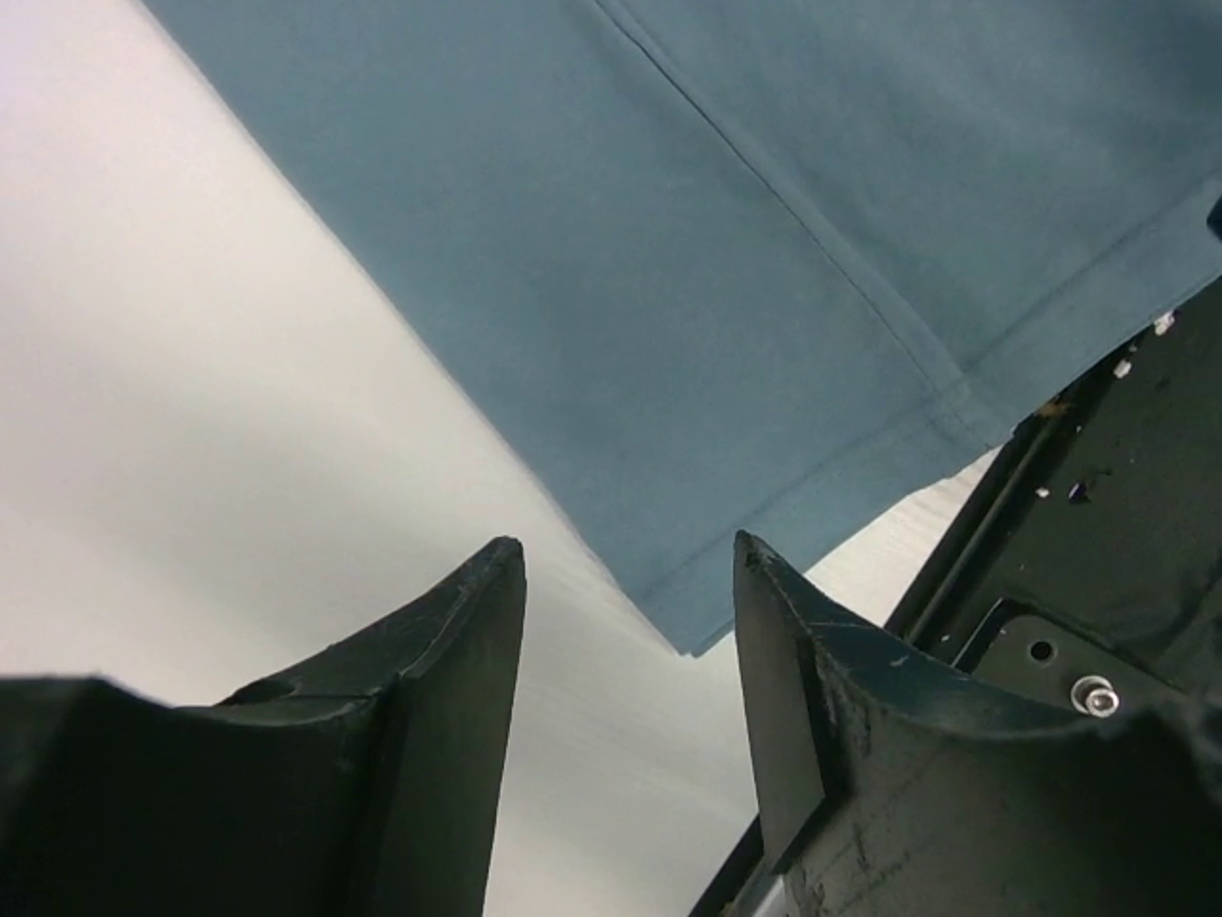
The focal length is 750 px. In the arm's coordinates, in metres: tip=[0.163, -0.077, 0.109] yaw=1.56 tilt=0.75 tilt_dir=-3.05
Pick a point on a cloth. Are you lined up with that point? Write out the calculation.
Cloth: pixel (753, 262)
Where the gripper would land if lowered vertically: (658, 482)
Offset right in the image ≈ 0.030 m
Offset up in the image ≈ 0.069 m
Image right, in the arm's axes = (cos(yaw), sin(yaw)) = (cos(1.56), sin(1.56)) = (0.011, 1.000)
Image up, in the arm's axes = (-sin(yaw), cos(yaw)) = (-1.000, 0.011)
Move = offset right × image right + offset up × image up = 0.030 × (0.011, 1.000) + 0.069 × (-1.000, 0.011) = (-0.069, 0.031) m
New position = tip + move = (0.163, -0.077) + (-0.069, 0.031) = (0.094, -0.046) m
Distance to move = √((-0.069)² + 0.031²) = 0.076 m
Lined up (within 0.02 m)? 0.076 ≥ 0.02, so no
